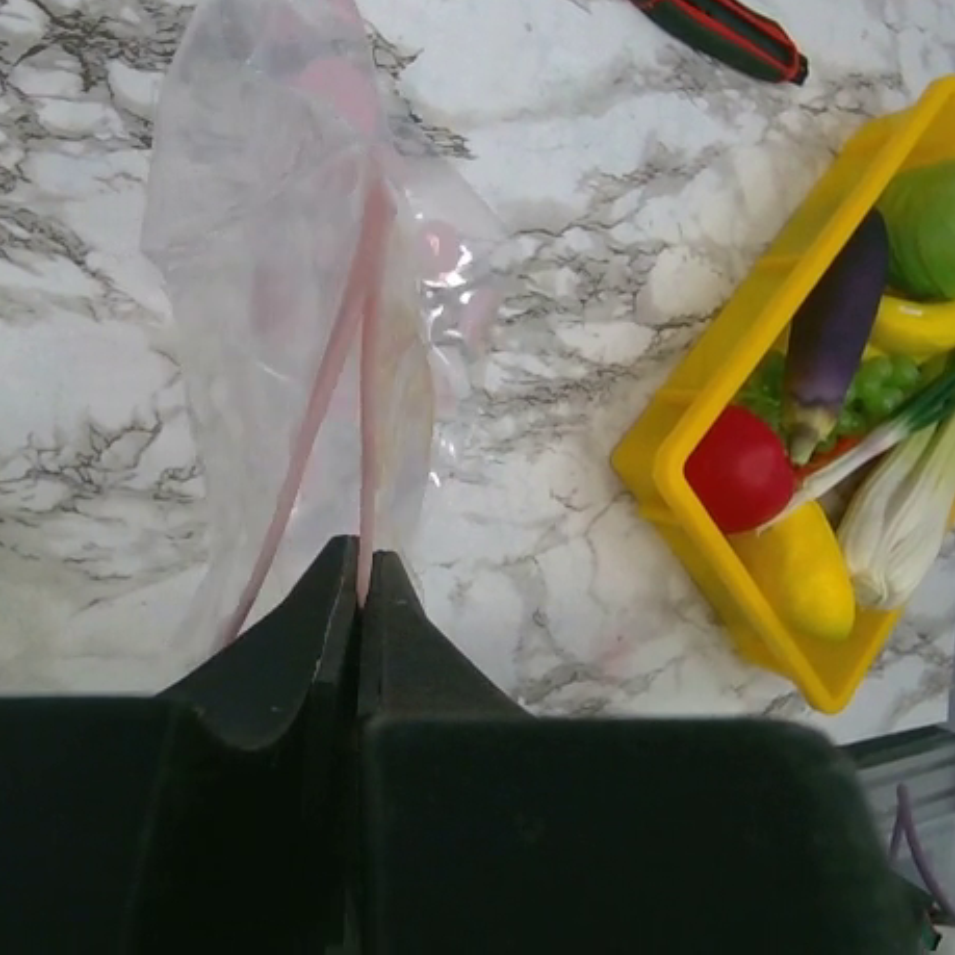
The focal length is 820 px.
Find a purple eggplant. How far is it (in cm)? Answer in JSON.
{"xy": [835, 319], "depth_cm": 49.4}
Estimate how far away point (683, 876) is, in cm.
2.9
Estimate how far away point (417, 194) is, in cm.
41.6
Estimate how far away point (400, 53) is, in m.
0.406
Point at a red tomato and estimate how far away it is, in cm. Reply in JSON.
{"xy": [737, 471], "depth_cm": 44.8}
